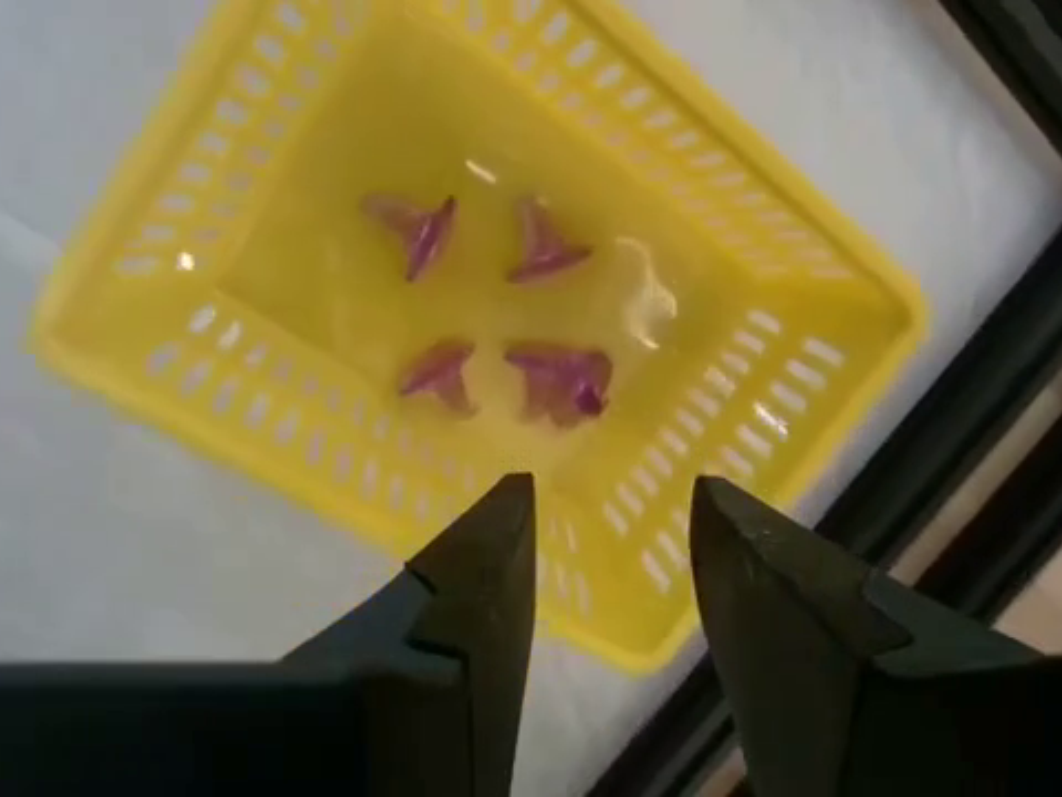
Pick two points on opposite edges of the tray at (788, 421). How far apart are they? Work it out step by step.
Real size ~ 15.2 cm
Edges: (167, 89), (822, 473)
Size in pixels = sqrt((822 - 167)**2 + (473 - 89)**2) = 759 px
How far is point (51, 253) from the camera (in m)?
0.172
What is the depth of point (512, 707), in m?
0.082
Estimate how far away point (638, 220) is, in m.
0.195
